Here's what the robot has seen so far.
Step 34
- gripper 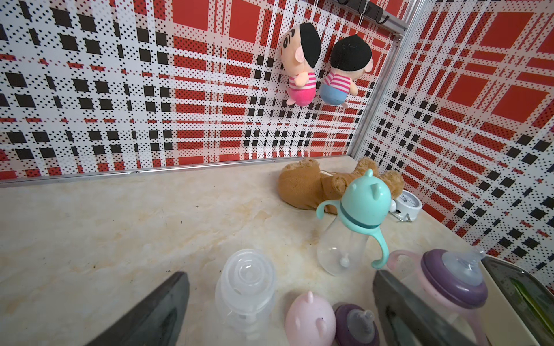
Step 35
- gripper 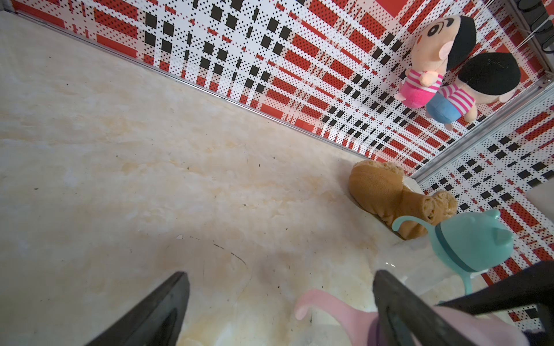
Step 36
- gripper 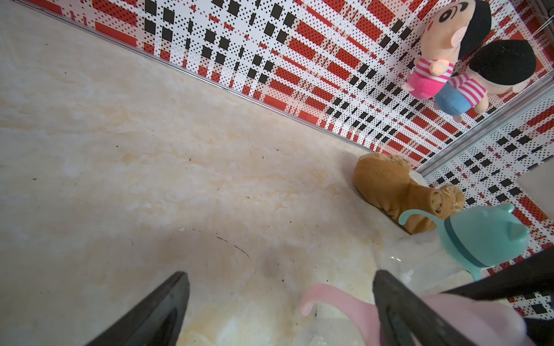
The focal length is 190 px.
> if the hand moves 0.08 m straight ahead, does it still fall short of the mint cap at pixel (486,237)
yes
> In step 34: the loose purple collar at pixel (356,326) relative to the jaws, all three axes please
right 0.106 m, down 0.215 m and forward 0.087 m
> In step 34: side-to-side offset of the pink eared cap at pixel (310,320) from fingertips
right 0.039 m
